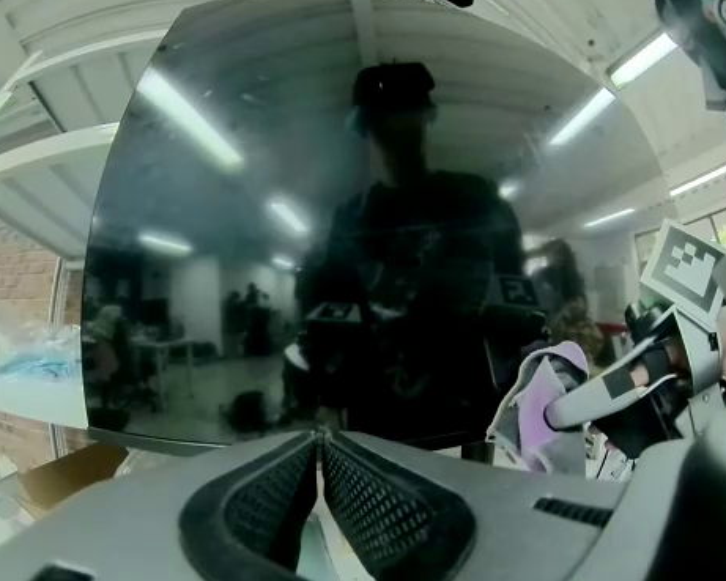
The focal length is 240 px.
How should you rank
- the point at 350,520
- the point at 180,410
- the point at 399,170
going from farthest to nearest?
the point at 399,170, the point at 180,410, the point at 350,520

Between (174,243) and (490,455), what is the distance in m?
0.493

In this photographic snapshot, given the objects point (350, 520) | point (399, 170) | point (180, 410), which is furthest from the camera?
point (399, 170)

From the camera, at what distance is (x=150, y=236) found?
0.548 feet

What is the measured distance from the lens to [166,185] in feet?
0.581

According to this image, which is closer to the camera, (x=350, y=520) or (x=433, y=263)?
(x=350, y=520)

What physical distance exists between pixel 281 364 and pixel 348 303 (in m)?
0.076

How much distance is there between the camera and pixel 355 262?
7.90 inches

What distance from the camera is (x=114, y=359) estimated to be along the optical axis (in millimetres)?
139

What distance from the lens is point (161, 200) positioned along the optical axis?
0.573ft

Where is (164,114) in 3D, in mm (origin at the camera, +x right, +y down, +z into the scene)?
(-212, -212, 179)

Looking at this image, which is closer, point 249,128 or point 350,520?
point 350,520

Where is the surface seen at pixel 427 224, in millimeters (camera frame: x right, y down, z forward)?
(60, -61, 217)

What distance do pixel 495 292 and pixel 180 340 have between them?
296 mm

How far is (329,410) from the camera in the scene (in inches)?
7.15

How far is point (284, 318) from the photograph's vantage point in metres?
0.181

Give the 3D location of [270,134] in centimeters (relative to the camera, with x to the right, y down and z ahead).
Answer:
(-8.2, -15.1, 19.5)

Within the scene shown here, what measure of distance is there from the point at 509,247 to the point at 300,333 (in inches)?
8.76

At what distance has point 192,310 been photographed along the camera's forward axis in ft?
0.549

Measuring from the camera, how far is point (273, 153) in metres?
0.194

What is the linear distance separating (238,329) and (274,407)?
0.241 feet

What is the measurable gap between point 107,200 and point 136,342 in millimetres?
159
